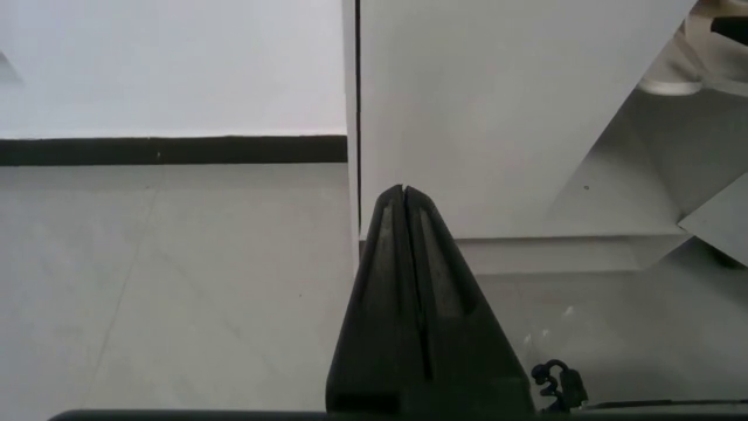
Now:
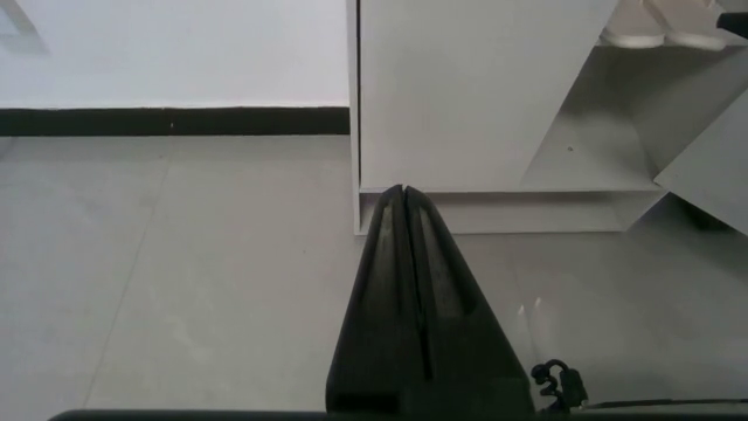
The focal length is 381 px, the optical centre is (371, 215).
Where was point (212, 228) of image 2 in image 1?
[200, 270]
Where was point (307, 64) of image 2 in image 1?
[302, 93]
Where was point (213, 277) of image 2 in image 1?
[201, 326]
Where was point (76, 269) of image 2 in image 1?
[54, 317]
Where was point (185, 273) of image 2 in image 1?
[171, 321]
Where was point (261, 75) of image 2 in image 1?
[252, 104]
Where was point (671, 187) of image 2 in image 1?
[696, 231]
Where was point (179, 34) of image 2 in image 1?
[162, 63]
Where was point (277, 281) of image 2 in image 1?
[270, 330]
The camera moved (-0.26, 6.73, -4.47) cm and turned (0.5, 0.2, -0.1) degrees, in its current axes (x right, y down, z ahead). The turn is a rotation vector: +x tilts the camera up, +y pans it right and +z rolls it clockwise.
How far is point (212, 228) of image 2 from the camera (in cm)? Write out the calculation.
Match in image 1: (200, 270)
Lens distortion: small
With the camera's turn undone = (200, 270) rotated by (-0.5, -0.2, 0.1) degrees = (198, 273)
Disparity in y = 273 − 228 = 45 px
Pixels from centre = 273 − 215 = 58 px
Depth = (focal length × move down − pixels from centre × move ahead) ÷ disparity = (381 × 6.73 − 58 × (-4.47)) ÷ 45 = (2564.13 − (-259.26)) ÷ 45 = 2823.39 ÷ 45 = 62.7 cm
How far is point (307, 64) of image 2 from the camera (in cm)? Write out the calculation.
Match in image 1: (302, 93)
Lens distortion: small
With the camera's turn undone = (302, 93) rotated by (-0.5, -0.2, 0.1) degrees = (301, 96)
Disparity in y = 96 − 64 = 32 px
Pixels from centre = 96 − 215 = -119 px
Depth = (focal length × move down − pixels from centre × move ahead) ÷ disparity = (381 × 6.73 − (-119) × (-4.47)) ÷ 32 = (2564.13 − 531.93) ÷ 32 = 2032.2 ÷ 32 = 63.5 cm
